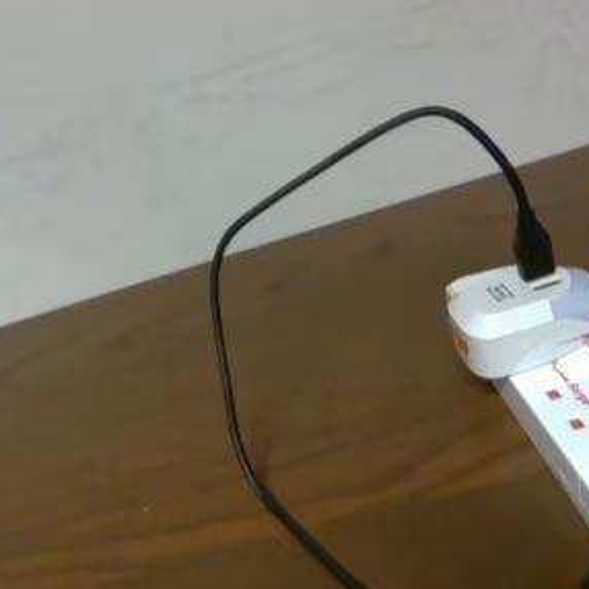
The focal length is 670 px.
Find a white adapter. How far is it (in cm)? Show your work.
Position in the image: (517, 320)
Opposite edges: (514, 267), (541, 364)
Apparent size = √((541 - 514)² + (364 - 267)²) = 101 px
Actual size ≈ 5.1 cm
Distance = focal length × actual size / apparent size = 670 × 5.1 / 101 = 33.8 cm
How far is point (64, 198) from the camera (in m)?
0.577
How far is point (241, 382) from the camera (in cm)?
43.4
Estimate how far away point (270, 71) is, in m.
0.533
